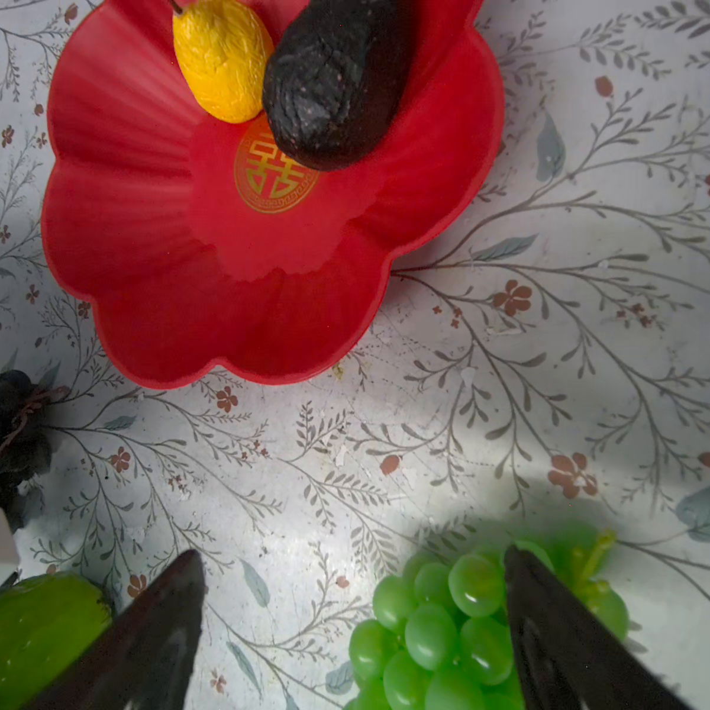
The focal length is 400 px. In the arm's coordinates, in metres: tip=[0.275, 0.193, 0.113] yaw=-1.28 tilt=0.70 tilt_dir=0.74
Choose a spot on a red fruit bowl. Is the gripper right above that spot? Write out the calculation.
Red fruit bowl: at (154, 294)
Going straight down, the gripper lands at: (427, 491)
Offset right in the image: about -0.143 m
Offset up in the image: about 0.096 m
Image right, in the arm's axes = (cos(yaw), sin(yaw)) = (cos(-1.28), sin(-1.28)) = (0.287, -0.958)
Image up, in the arm's axes = (-sin(yaw), cos(yaw)) = (0.958, 0.287)
Move = offset right * image right + offset up * image up = -0.143 * (0.287, -0.958) + 0.096 * (0.958, 0.287) = (0.051, 0.165) m
Goal = tip + move = (0.275, 0.193) + (0.051, 0.165) = (0.326, 0.358) m
Length of the move = sqrt(0.051^2 + 0.165^2) = 0.173 m
Lined up (within 0.02 m)? 0.173 >= 0.02, so no
